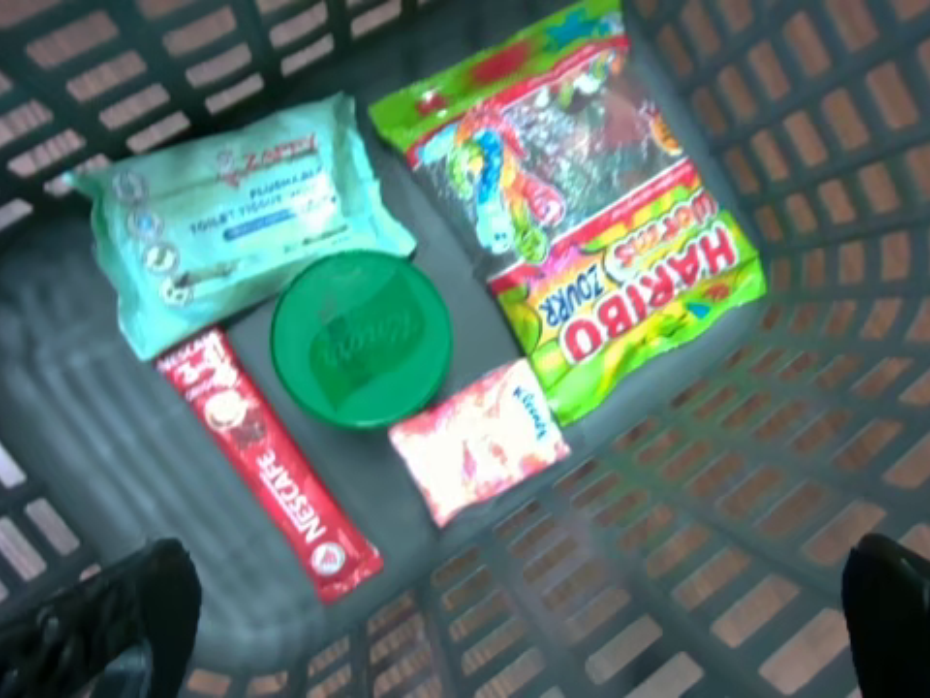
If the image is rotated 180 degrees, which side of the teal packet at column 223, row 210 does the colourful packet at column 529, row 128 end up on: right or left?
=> left
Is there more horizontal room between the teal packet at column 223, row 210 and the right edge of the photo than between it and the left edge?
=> yes
